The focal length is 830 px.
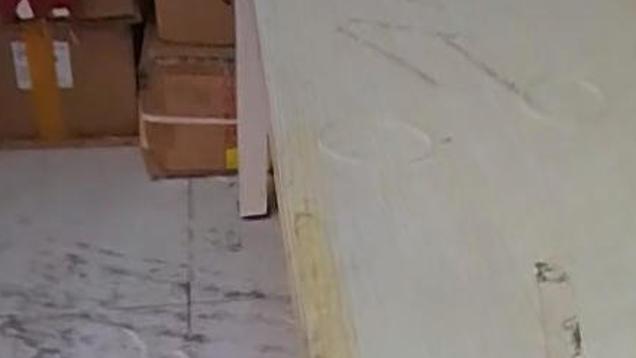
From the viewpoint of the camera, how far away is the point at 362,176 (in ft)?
1.463

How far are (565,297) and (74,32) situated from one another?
1.343 meters

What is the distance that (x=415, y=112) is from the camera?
490mm

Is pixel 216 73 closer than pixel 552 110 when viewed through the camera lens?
No

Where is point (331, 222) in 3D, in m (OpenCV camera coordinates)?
(0.007, 0.022, 0.416)

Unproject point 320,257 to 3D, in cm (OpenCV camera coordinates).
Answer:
(0.2, 3.7, 39.4)

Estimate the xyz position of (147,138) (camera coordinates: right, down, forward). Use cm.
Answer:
(-32.5, -7.8, 160.5)

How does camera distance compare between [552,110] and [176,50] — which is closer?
[552,110]

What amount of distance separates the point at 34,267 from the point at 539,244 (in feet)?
3.742

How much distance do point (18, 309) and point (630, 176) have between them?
1.119 meters

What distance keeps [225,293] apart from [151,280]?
0.446ft

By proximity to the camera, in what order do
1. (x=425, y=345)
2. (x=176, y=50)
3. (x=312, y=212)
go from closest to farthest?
(x=425, y=345)
(x=312, y=212)
(x=176, y=50)

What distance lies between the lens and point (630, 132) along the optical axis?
0.495m

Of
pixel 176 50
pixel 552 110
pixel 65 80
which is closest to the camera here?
pixel 552 110

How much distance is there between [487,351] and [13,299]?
3.816 ft

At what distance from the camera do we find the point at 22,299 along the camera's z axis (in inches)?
53.28

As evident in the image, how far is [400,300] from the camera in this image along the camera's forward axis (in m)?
0.372

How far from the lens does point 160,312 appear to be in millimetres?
1350

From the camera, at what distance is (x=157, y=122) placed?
156.3 cm

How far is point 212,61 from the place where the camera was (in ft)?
4.815

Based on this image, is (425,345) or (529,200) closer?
(425,345)

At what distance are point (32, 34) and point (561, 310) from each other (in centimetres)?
136.8

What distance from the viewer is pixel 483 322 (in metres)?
0.360
